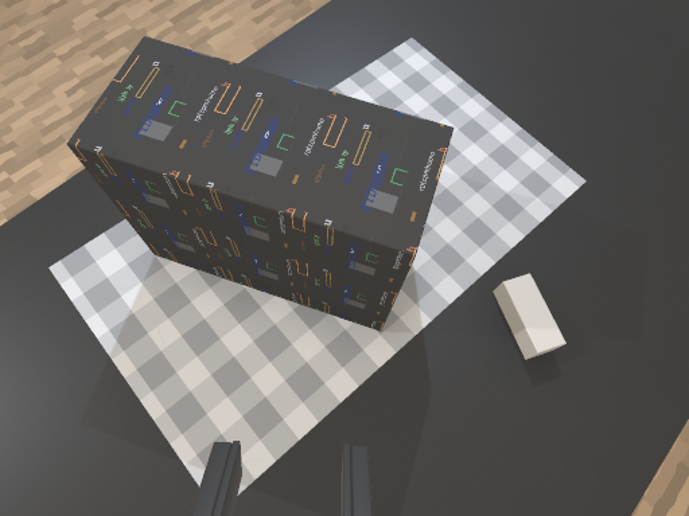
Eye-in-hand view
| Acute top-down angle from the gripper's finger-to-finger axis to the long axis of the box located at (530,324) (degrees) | 70 |
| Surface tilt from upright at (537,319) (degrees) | 90 |
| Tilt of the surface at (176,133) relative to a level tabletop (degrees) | 0 |
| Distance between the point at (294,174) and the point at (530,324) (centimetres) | 26 |
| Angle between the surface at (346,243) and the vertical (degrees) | 0 |
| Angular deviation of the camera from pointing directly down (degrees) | 24 |
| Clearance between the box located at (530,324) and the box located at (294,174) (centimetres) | 9 |
